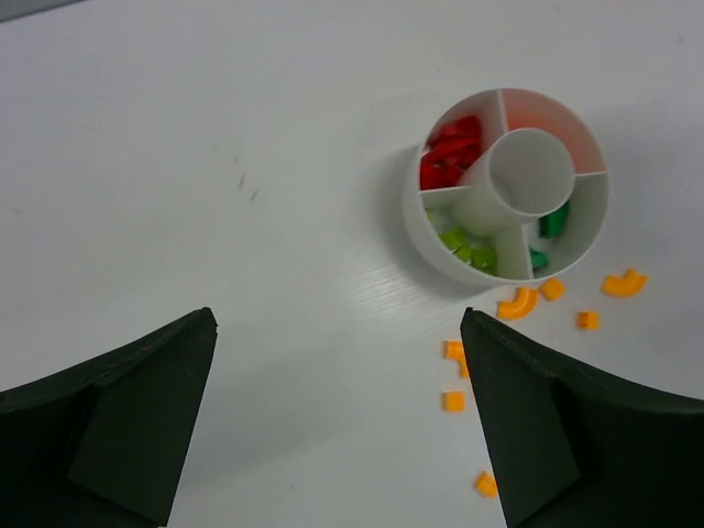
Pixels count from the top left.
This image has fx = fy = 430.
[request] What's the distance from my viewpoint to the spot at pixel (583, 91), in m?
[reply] It's about 0.429 meters away.
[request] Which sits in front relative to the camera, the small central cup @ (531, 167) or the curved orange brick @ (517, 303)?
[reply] That would be the small central cup.
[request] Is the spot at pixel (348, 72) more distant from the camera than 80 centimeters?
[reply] No.
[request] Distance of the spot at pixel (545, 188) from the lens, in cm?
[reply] 32.4 centimeters, roughly.
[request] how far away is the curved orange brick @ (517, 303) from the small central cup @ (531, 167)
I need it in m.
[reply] It comes to 0.130 meters.
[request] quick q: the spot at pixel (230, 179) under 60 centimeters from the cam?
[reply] Yes.
